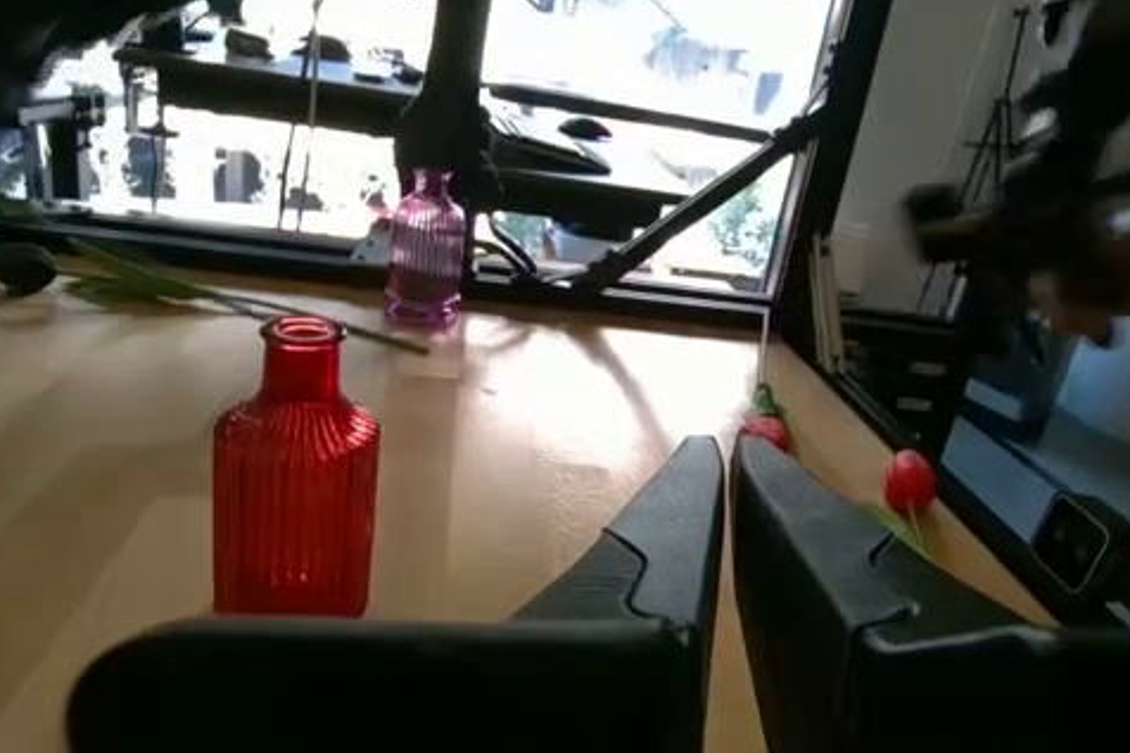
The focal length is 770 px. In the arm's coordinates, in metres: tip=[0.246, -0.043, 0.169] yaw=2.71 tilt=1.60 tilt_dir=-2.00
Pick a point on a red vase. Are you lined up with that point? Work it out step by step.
Red vase: at (297, 469)
Going straight down, the gripper lands: below the picture
Gap right in the picture ≈ -0.125 m
Gap up in the picture ≈ 0.154 m
Picture right, in the arm's axes = (cos(yaw), sin(yaw)) = (cos(2.71), sin(2.71)) = (-0.908, 0.418)
Picture up, in the arm's axes = (-sin(yaw), cos(yaw)) = (-0.418, -0.908)
Move = gap right × picture right + gap up × picture up = -0.125 × (-0.908, 0.418) + 0.154 × (-0.418, -0.908) = (0.049, -0.192) m
Goal = tip + move = (0.246, -0.043) + (0.049, -0.192) = (0.295, -0.235) m
Distance to move = √(0.049² + (-0.192)²) = 0.198 m
Lined up (within 0.02 m)? 0.198 ≥ 0.02, so no
